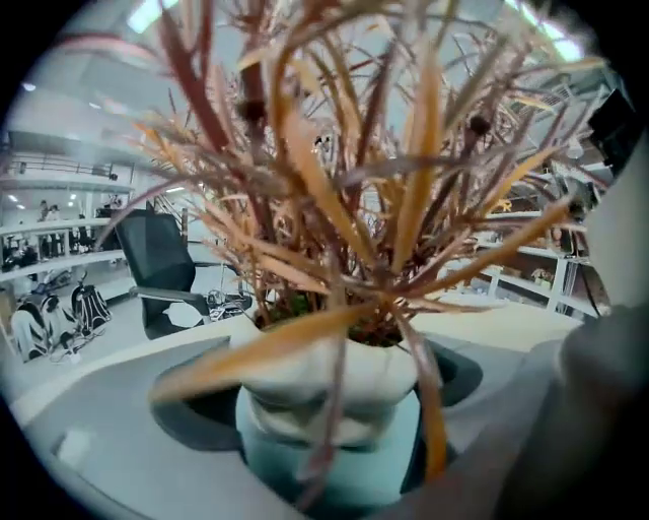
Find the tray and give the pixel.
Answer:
(334, 468)

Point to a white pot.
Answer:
(381, 374)

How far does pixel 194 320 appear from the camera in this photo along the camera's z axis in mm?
542
